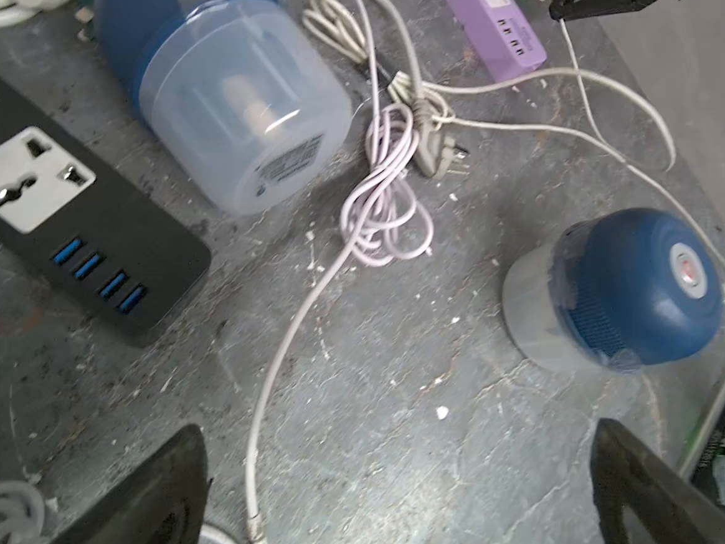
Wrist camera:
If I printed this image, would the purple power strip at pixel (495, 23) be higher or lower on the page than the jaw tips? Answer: Higher.
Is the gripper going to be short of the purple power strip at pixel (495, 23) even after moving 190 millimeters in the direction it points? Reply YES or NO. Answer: YES.
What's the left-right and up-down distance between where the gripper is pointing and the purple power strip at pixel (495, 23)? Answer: Right: 87 millimeters, up: 63 millimeters.
